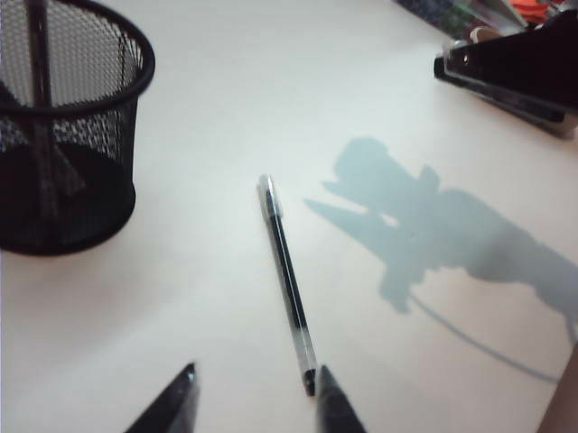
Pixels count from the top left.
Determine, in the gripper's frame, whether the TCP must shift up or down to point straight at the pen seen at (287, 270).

down

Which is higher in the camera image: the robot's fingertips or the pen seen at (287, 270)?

the pen seen at (287, 270)

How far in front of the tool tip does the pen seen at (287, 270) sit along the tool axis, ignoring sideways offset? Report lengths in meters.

0.137

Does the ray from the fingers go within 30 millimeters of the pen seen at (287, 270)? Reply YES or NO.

NO

